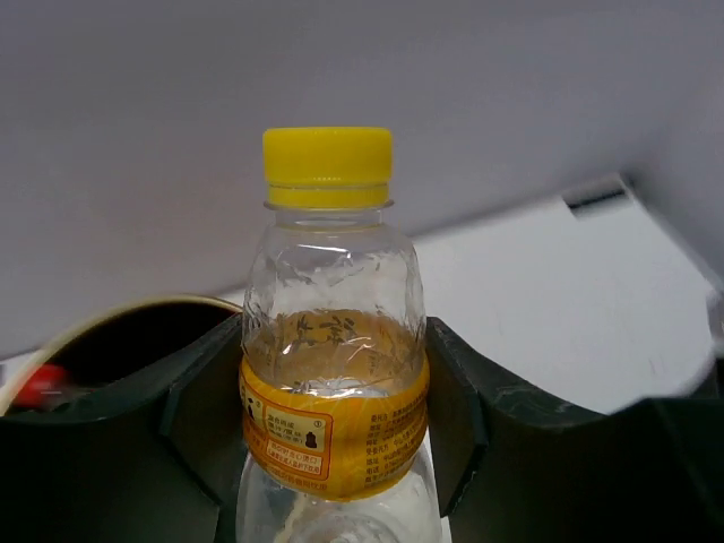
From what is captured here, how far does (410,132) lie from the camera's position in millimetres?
535

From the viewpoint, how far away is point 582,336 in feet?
1.894

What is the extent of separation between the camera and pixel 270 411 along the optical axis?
104mm

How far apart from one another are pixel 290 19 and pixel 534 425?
0.410 metres

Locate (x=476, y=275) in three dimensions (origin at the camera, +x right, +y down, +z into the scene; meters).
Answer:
(0.175, -0.001, 0.632)

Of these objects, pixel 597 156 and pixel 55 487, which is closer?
pixel 55 487

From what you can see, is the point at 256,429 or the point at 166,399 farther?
the point at 256,429

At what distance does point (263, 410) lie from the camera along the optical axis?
4.15 inches

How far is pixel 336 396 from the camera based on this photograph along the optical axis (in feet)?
0.335

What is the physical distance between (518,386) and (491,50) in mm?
489

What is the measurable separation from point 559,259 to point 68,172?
616 millimetres

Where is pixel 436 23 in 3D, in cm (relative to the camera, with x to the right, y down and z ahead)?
(8.1, -24.7, 43.1)

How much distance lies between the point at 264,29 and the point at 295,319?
0.353 m

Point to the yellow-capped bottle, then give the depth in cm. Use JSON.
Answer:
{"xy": [330, 299], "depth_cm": 11.2}

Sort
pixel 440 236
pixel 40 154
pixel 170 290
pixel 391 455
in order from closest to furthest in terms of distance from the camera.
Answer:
pixel 391 455
pixel 40 154
pixel 170 290
pixel 440 236

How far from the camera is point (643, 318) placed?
1.926ft

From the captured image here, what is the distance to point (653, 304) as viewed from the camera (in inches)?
23.53

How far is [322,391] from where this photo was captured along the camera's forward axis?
0.103m
